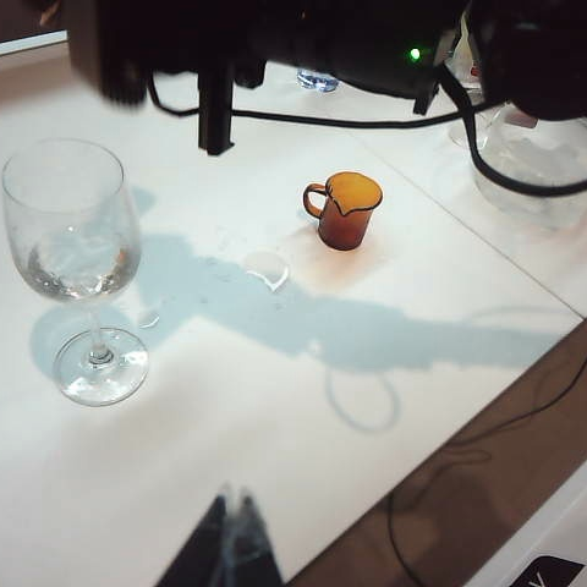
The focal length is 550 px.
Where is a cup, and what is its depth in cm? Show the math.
Pixel: (354, 195)
Edge pixels: (321, 238), (353, 172)
Size in the image = √((353 - 321)² + (238 - 172)²) = 73 px
True size ≈ 7.5 cm
Depth = focal length × true size / size in the image = 550 × 7.5 / 73 = 56.5 cm
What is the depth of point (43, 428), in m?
0.423
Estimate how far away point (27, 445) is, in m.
0.413
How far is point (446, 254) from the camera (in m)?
0.608
